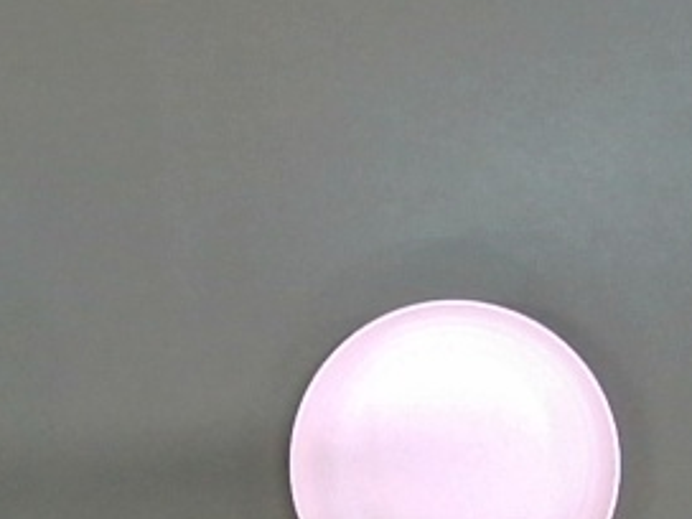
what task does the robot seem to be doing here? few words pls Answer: Unclear, maybe approaching a dish
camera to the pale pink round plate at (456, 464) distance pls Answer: About 597 millimeters
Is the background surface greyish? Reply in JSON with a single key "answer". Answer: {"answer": "yes"}
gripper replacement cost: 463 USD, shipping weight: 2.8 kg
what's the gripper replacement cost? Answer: The gripper replacement costs 463 USD.
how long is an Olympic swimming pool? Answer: An Olympic swimming pool is 50 metres long.
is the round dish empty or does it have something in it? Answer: The dish looks empty.
